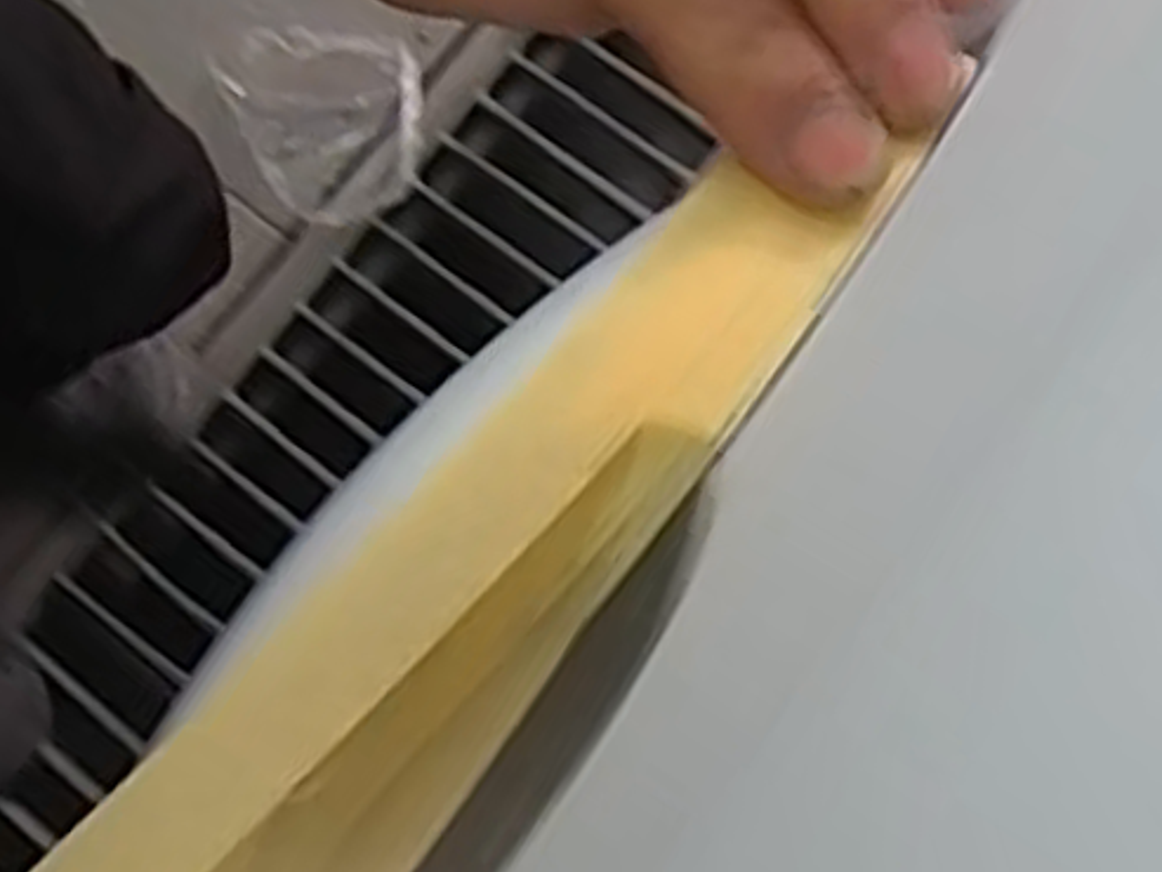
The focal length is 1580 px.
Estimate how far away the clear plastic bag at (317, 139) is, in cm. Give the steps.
Edge pixels: (218, 99), (424, 99)
True size ~ 14.9 cm
Size in pixels = 424 - 218 = 206 px
Depth = focal length * true size / size in pixels = 1580 * 14.9 / 206 = 114.3 cm
